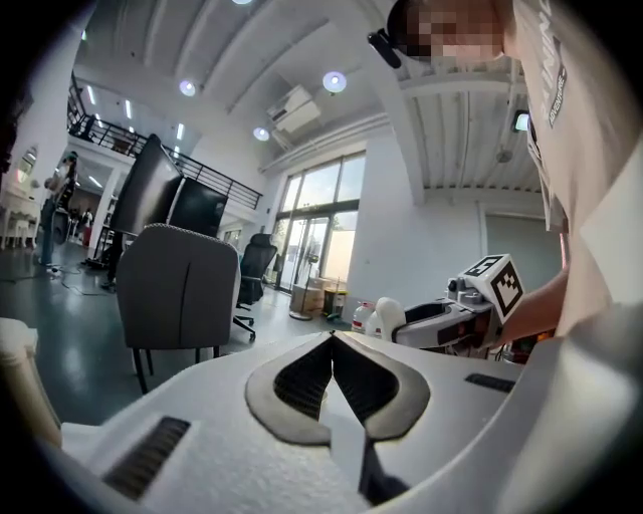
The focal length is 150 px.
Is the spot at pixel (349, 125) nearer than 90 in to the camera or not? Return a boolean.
false

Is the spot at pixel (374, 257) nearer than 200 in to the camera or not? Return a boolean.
true

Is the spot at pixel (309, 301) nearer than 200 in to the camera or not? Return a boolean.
true

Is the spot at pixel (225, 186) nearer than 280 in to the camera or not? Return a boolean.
true

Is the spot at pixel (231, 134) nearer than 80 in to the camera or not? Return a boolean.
false

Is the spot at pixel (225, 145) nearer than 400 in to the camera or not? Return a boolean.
true

